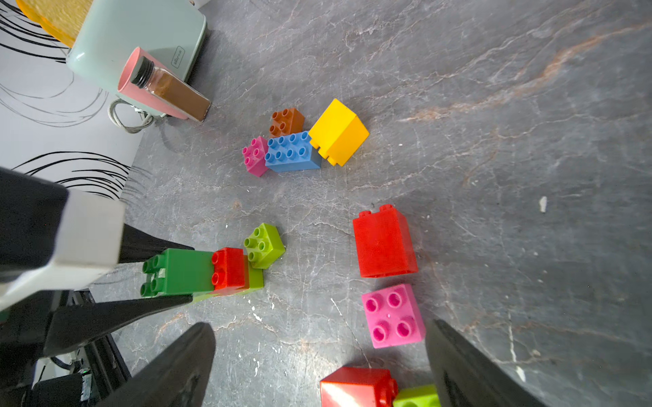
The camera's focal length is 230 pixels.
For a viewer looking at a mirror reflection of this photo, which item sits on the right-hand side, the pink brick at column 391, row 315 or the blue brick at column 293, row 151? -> the blue brick
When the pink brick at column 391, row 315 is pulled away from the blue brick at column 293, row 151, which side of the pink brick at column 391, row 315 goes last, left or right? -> left
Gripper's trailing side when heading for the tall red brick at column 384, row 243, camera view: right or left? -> left
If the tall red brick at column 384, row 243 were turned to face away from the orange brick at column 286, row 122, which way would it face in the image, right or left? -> right
